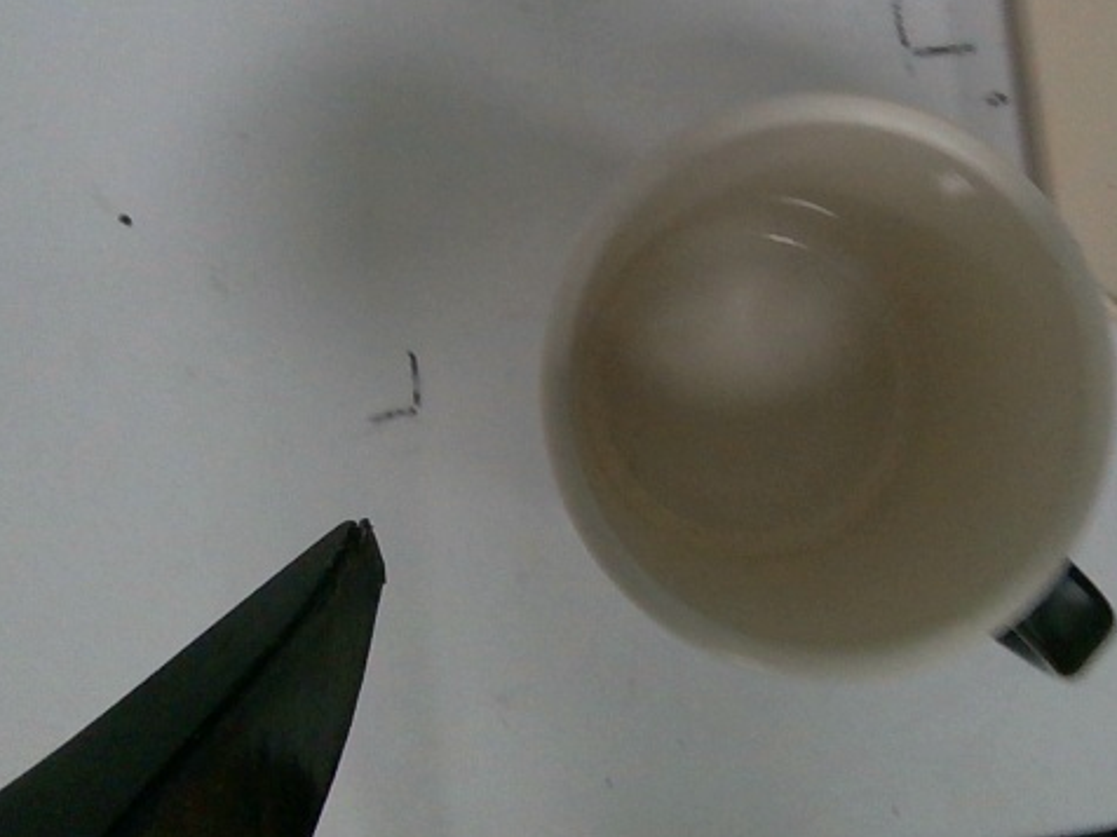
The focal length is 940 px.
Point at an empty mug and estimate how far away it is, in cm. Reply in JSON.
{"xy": [827, 376], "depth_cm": 23.6}
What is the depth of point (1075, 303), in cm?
16.1
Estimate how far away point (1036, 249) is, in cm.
16.5
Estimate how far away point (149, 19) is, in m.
0.230
